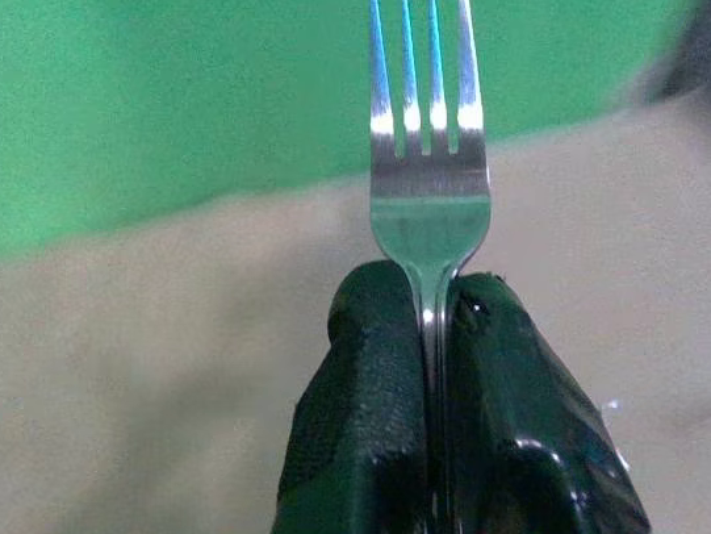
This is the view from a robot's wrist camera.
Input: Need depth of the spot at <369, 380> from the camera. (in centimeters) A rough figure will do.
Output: 7 centimeters
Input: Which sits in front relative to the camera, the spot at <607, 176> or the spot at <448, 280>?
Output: the spot at <448, 280>
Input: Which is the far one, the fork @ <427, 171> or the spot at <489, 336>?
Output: the fork @ <427, 171>
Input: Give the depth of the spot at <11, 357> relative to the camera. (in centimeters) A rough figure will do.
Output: 22 centimeters
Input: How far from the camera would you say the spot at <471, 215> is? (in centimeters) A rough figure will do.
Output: 10 centimeters
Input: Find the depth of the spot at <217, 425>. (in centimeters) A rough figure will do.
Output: 20 centimeters
